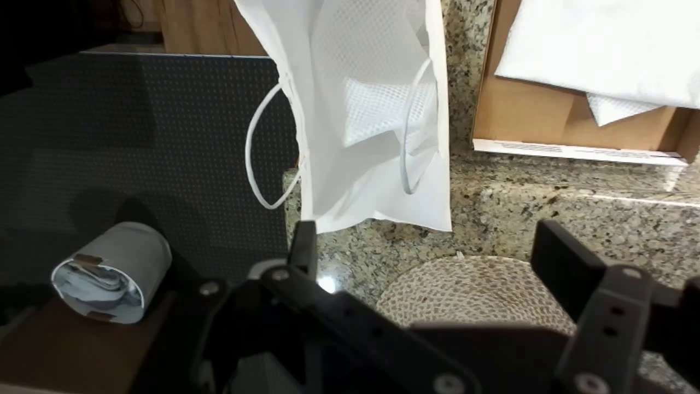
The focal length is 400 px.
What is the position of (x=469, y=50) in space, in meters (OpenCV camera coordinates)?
(0.174, -0.219, 0.599)

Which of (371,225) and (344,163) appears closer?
(344,163)

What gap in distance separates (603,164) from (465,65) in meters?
0.285

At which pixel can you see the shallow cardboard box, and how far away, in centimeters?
(568, 125), 63.9 centimeters

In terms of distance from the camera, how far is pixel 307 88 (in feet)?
1.152

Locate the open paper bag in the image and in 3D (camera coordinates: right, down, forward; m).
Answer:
[377, 211], at (0.025, 0.014, 0.416)

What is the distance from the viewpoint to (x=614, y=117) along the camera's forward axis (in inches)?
23.41

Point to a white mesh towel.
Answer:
(377, 111)

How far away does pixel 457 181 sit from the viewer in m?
0.613

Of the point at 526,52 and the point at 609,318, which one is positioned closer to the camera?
the point at 609,318

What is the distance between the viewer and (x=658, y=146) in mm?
642

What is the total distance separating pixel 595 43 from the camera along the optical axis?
21.25 inches

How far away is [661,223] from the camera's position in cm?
59.2

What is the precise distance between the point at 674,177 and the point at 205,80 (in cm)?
146.3

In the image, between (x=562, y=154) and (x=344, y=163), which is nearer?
(x=344, y=163)

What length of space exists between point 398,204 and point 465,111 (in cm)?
30.3

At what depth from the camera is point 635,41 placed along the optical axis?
0.518 metres

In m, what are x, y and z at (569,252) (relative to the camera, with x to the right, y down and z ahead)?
(0.072, 0.018, 0.134)

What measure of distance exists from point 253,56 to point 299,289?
154.2 cm

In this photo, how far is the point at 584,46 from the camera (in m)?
0.546
